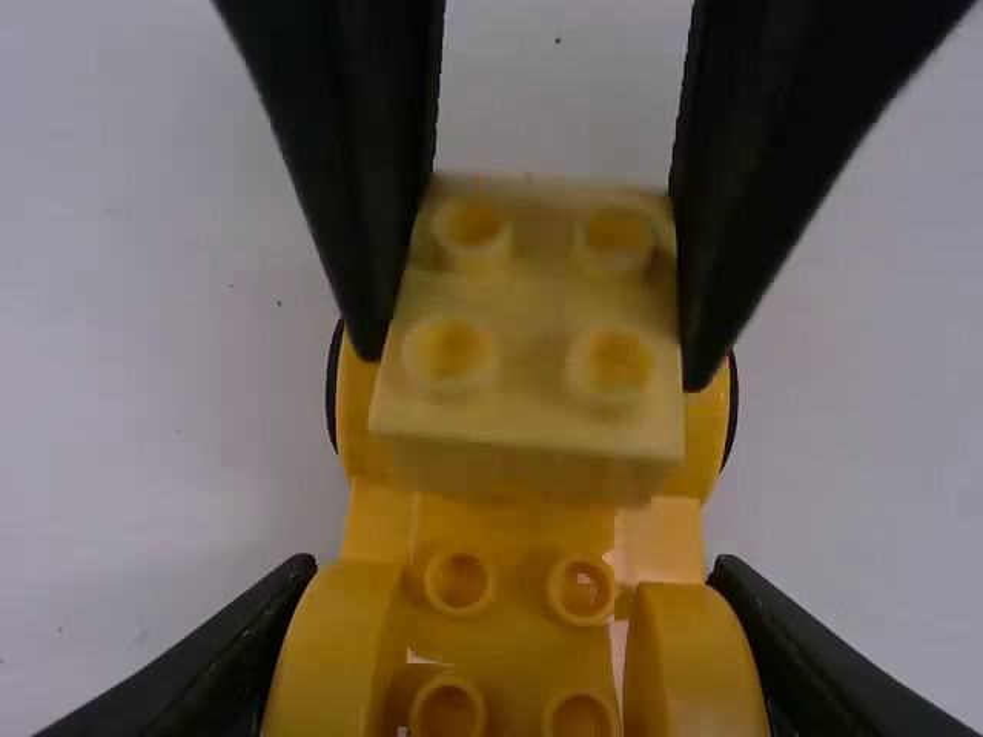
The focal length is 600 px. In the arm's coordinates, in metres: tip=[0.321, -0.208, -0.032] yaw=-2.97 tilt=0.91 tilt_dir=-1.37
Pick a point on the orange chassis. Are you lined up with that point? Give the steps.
Orange chassis: pixel (519, 611)
Spot straight below the gripper: (507, 591)
Offset right in the image ~ 0.002 m
Offset up in the image ~ -0.004 m
Image right, in the arm's axes = (cos(yaw), sin(yaw)) = (cos(-2.97), sin(-2.97)) = (-0.985, -0.171)
Image up, in the arm's axes = (-sin(yaw), cos(yaw)) = (0.171, -0.985)
Move = offset right * image right + offset up * image up = 0.002 * (-0.985, -0.171) + (-0.004) * (0.171, -0.985) = (-0.003, 0.004) m
New position = tip + move = (0.321, -0.208) + (-0.003, 0.004) = (0.318, -0.204) m
Distance to move = sqrt((-0.003)**2 + 0.004**2) = 0.005 m
Lined up (within 0.02 m)? 0.005 < 0.02, so yes
